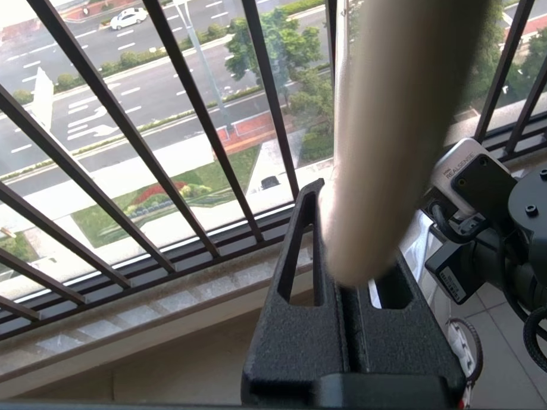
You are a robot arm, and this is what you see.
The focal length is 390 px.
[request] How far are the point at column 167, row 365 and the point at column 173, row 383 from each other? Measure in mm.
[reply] 58 mm.
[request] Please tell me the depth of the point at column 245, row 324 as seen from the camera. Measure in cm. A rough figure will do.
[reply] 127 cm.
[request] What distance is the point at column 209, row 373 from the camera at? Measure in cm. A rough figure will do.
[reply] 124 cm.
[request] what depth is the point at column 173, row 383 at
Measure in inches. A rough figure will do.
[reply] 49 in.
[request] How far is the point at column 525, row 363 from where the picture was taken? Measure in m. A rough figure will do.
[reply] 1.17 m.
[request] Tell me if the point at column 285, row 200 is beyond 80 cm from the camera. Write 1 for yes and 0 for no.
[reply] 1
